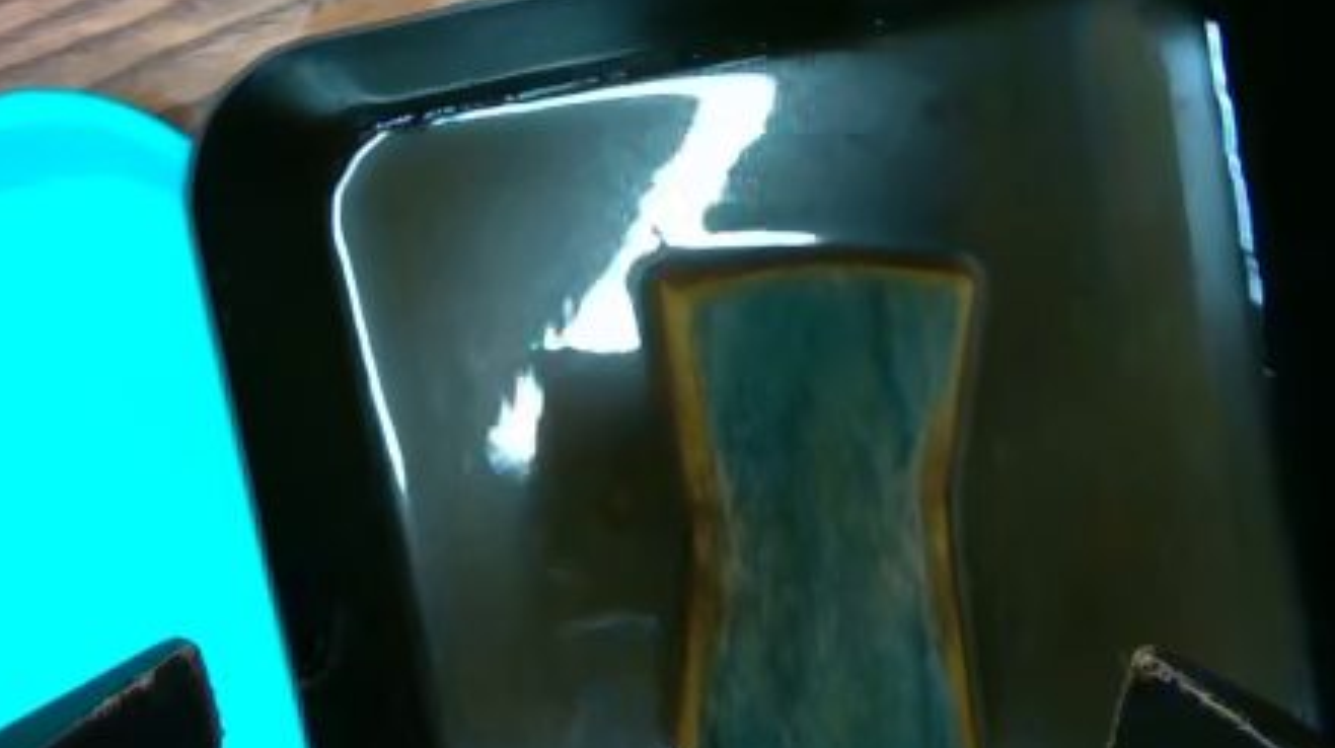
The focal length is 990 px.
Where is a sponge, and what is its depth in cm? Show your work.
Pixel: (816, 524)
Edges: (688, 542), (953, 542)
Size in pixels = 953 − 688 = 265 px
Physical size ≈ 4.6 cm
Distance from the camera = focal length × physical size ÷ size in pixels = 990 × 4.6 ÷ 265 = 17.2 cm
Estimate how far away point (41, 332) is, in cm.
20.2
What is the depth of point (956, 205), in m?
0.186
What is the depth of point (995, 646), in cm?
19.3
